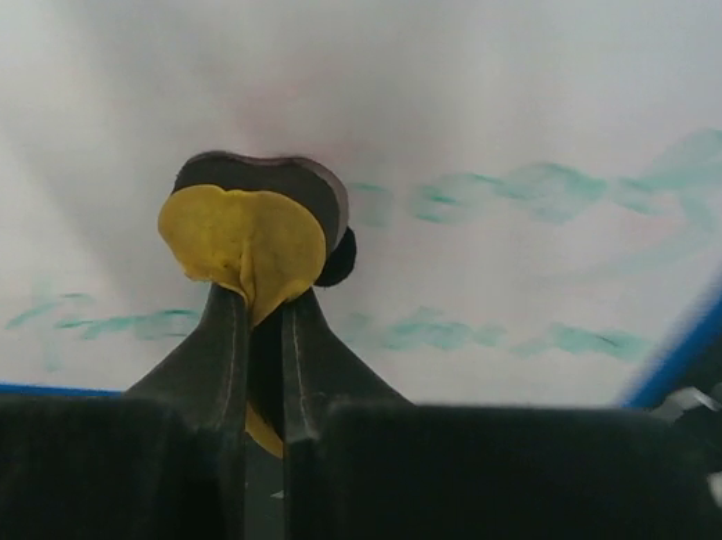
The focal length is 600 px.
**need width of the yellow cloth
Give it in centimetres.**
3.1

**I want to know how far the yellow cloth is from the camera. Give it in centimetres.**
11.5

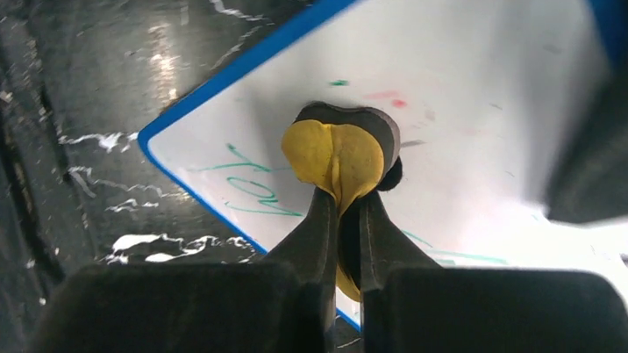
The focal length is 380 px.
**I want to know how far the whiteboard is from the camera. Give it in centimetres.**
9.7

